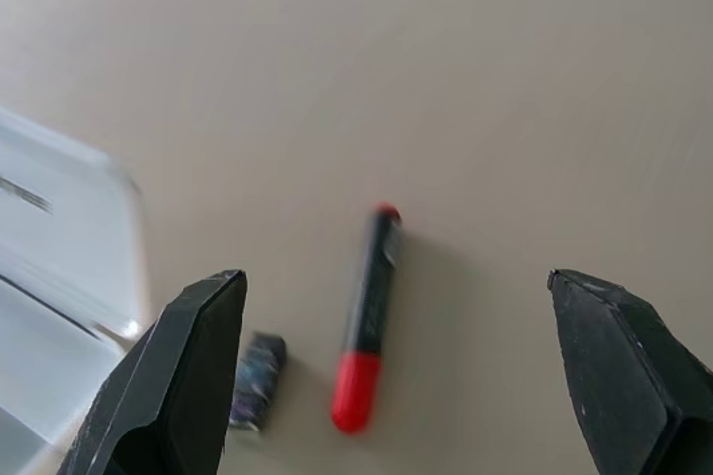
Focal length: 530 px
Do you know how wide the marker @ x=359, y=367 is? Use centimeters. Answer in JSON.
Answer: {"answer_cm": 1.5}
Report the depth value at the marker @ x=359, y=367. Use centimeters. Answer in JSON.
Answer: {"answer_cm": 22.2}
